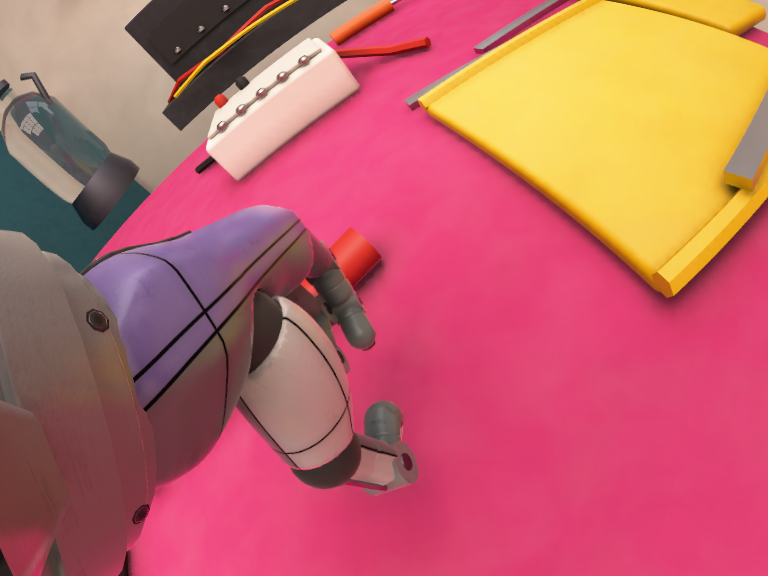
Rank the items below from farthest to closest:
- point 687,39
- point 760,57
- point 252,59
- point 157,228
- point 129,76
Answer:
point 129,76, point 252,59, point 157,228, point 687,39, point 760,57

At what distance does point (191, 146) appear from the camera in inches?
93.38

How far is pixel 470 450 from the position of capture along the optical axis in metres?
0.181

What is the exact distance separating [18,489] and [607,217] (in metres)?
0.232

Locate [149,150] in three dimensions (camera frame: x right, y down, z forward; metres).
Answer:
(-1.594, -0.935, 2.279)

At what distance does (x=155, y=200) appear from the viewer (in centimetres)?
81.2

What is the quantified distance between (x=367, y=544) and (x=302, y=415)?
0.135 m

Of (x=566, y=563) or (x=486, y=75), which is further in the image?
(x=486, y=75)

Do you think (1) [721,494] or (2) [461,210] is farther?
(2) [461,210]

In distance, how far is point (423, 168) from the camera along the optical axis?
323 millimetres

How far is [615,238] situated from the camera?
183mm

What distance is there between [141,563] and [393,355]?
0.295 m

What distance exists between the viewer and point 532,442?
167 millimetres

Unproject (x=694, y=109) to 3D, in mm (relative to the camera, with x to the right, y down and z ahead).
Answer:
(206, -119, 190)

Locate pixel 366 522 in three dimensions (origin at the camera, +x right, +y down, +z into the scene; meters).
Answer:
(-0.009, 0.123, 0.185)

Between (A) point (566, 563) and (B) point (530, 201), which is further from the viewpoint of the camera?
(B) point (530, 201)

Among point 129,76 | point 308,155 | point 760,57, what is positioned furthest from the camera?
point 129,76

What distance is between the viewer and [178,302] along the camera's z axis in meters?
0.064

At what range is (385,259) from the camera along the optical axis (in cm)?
28.6

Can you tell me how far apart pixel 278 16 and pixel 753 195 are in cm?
133.9

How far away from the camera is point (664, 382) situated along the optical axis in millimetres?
147

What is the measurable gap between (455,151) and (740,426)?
0.916ft

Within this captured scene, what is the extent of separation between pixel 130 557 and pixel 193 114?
1.325 m
